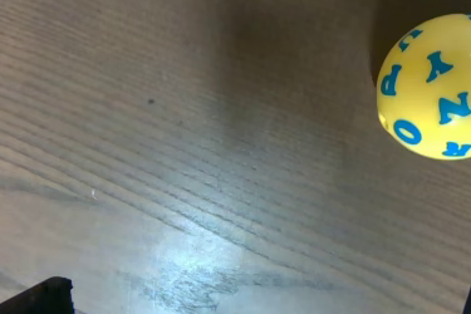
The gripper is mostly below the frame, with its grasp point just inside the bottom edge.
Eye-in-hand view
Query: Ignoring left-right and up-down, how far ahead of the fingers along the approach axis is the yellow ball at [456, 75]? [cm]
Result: 8.9 cm.
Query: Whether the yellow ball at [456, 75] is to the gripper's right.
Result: Yes.
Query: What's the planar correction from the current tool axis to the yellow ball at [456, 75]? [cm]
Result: 7.8 cm to the right, then 3.0 cm up.
